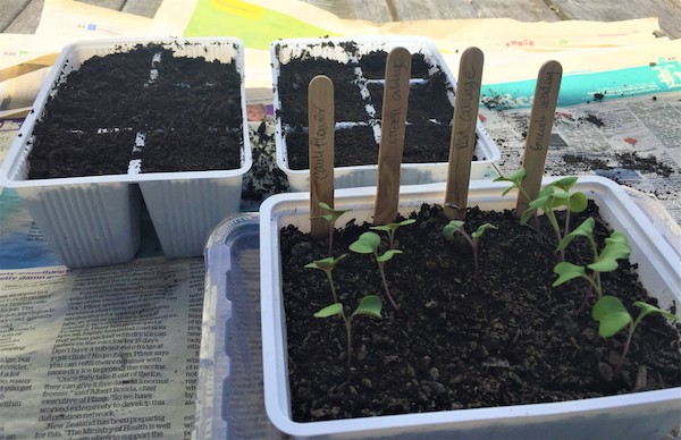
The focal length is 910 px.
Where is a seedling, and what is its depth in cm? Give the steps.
Location: (599, 260)
Endpoints: (554, 286), (621, 233)
Span in the image = √((621 - 554)² + (286 - 233)²) = 85 px
Actual span ≈ 3.2 cm
Distance = focal length · actual span / span in the image = 910 · 3.2 / 85 = 34.3 cm
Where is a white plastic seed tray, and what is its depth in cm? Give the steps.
Location: (370, 170)
Endpoints: (272, 64), (488, 166)
Span in the image = √((488 - 272)² + (166 - 64)²) = 239 px
Actual span ≈ 12.3 cm
Distance = focal length · actual span / span in the image = 910 · 12.3 / 239 = 46.8 cm
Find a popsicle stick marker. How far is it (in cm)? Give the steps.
Location: (392, 136)
Endpoints: (383, 222), (401, 48)
Span in the image = √((401 - 383)² + (222 - 48)²) = 175 px
Actual span ≈ 7.0 cm
Distance = focal length · actual span / span in the image = 910 · 7.0 / 175 = 36.4 cm
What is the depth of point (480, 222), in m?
0.40
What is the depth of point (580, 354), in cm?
34.8
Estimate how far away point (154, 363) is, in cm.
41.5
